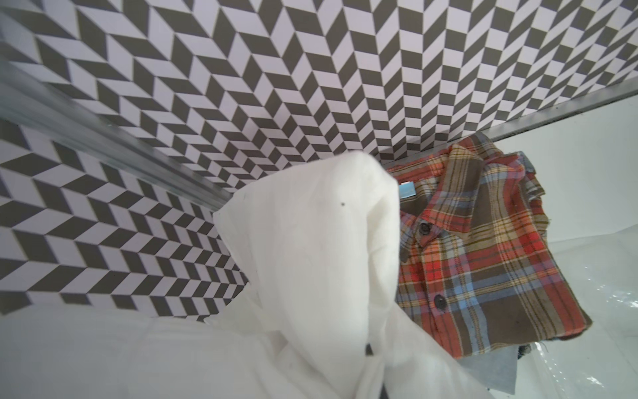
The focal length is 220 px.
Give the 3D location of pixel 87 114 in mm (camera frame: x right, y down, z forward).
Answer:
(-253, -90, 236)

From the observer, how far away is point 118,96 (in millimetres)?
236

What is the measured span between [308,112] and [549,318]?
0.33m

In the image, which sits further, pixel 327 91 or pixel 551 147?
pixel 551 147

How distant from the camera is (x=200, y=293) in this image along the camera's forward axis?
340 mm

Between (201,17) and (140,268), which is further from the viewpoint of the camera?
(140,268)

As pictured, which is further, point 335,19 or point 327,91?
point 327,91

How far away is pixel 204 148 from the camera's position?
31.9 cm

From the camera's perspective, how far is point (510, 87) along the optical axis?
1.009ft

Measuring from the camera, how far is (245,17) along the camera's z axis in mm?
195

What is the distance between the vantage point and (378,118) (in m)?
0.32

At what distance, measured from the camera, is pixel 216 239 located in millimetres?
395

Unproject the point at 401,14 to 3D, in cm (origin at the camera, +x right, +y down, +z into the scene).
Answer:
(7.0, -16.8, 21.1)

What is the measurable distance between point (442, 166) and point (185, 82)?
0.997 feet

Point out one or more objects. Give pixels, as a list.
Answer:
- white shirt [310,258]

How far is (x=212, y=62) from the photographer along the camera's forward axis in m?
0.22

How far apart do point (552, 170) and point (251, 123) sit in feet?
1.47

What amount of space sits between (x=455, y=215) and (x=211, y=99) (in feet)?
0.98
